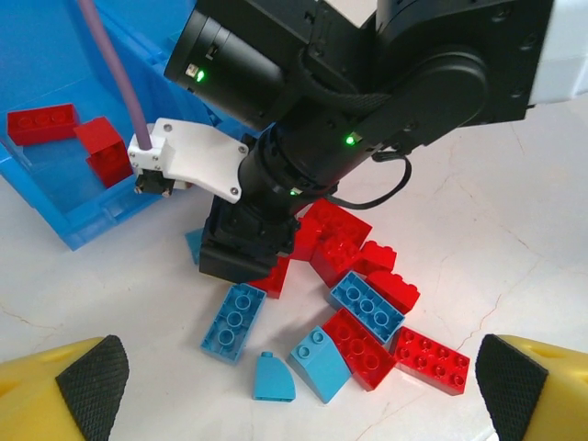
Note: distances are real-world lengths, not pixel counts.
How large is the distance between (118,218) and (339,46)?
0.839 feet

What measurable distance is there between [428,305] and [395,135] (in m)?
0.236

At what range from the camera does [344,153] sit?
197 millimetres

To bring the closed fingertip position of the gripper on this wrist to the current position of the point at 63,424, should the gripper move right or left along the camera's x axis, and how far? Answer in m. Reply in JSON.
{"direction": "left", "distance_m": 0.047}

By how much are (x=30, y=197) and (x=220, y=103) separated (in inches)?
7.35

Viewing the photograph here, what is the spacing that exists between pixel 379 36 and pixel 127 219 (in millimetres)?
301

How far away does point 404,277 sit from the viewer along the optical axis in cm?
36.3

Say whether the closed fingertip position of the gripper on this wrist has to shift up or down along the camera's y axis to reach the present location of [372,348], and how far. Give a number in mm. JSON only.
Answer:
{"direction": "down", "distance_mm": 74}

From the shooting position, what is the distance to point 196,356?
0.996 feet

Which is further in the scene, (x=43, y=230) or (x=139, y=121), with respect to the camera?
(x=43, y=230)

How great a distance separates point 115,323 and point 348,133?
0.848 ft

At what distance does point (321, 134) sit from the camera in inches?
7.53

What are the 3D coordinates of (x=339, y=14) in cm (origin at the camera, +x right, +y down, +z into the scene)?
(2.3, -10.7, 18.6)

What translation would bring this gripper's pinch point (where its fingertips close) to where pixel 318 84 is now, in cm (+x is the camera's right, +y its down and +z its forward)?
(0.9, -9.7, 7.2)

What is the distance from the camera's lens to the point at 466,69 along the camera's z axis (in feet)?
0.434

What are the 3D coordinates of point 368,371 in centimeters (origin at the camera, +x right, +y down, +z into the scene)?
(6.1, 12.5, 29.6)

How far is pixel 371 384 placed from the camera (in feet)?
0.957

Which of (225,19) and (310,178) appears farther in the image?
(310,178)

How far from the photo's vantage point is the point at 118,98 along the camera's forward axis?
43.0cm

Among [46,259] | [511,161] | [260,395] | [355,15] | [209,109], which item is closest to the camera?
[260,395]

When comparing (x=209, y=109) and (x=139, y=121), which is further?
(x=209, y=109)

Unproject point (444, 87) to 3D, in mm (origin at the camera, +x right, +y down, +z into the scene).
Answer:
(58, -52, 140)

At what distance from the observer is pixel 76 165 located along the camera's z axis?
383 millimetres

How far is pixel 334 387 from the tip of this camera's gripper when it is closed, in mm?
223

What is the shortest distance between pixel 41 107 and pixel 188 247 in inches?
8.98

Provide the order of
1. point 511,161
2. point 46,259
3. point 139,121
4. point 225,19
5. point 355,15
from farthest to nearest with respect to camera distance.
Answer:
point 355,15 → point 511,161 → point 46,259 → point 139,121 → point 225,19

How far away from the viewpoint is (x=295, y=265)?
356mm
